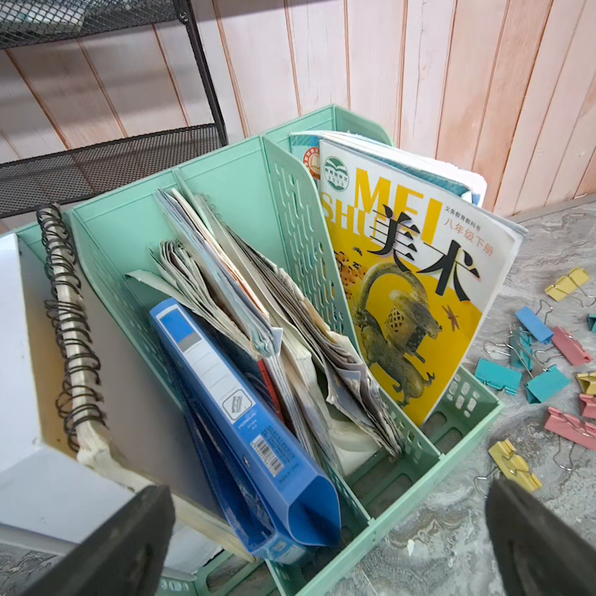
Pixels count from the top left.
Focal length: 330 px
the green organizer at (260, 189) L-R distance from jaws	2.6 inches left
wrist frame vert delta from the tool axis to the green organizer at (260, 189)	1.4 inches up
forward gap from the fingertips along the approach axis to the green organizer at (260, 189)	10.7 inches
